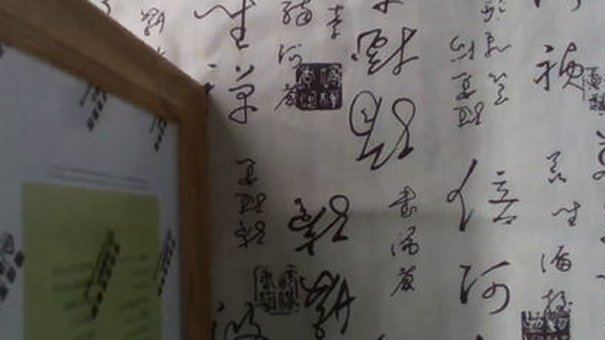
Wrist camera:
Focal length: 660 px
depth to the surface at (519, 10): 17.7 inches
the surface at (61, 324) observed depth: 9.6 inches
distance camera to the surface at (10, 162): 8.5 inches
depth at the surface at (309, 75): 17.2 inches
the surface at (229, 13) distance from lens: 17.0 inches
